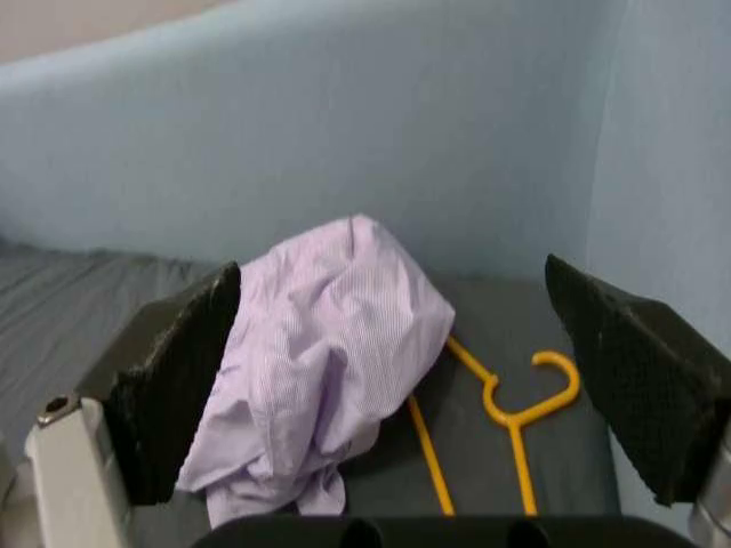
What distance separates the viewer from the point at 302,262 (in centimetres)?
54.3

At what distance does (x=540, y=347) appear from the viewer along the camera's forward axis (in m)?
0.50

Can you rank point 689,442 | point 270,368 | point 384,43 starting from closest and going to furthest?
1. point 689,442
2. point 270,368
3. point 384,43

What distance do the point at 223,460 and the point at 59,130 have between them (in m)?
0.87

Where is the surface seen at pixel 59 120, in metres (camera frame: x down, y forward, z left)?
(-0.278, 0.873, 0.715)

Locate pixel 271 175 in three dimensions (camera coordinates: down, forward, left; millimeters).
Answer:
(-148, 721, 174)

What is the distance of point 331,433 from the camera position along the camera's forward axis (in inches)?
15.02

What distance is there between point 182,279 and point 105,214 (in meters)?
0.33

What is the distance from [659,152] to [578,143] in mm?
195

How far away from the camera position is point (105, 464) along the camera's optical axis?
6.7cm

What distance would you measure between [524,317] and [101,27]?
105.7 centimetres

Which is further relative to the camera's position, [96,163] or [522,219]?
[96,163]

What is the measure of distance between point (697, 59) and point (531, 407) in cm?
29.1

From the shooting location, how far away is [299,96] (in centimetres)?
63.3

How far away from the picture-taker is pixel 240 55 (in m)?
0.64

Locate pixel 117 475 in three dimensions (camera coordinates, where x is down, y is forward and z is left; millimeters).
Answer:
(29, 71, 47)

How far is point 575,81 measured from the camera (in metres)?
0.48

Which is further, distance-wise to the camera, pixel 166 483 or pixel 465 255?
pixel 465 255

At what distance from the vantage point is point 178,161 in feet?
2.60

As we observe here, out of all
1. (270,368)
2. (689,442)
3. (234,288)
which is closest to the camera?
(689,442)

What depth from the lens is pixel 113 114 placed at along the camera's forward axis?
802mm

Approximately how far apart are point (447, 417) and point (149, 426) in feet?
1.34

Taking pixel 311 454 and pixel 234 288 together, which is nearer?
pixel 234 288
